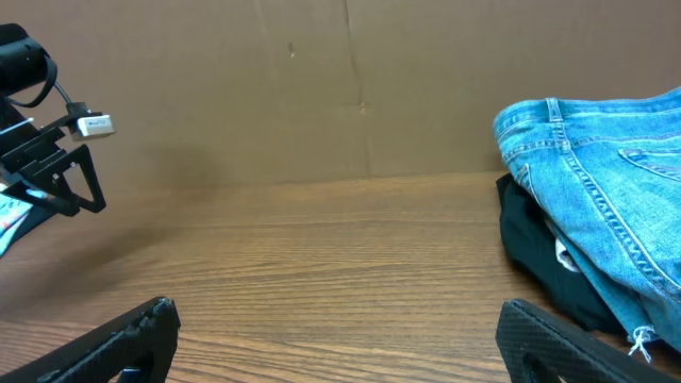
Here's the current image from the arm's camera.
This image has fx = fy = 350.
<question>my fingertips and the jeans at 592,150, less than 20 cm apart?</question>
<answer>No</answer>
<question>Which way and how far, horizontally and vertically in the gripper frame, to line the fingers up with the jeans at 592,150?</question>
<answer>Right 26.2 cm and down 3.9 cm</answer>
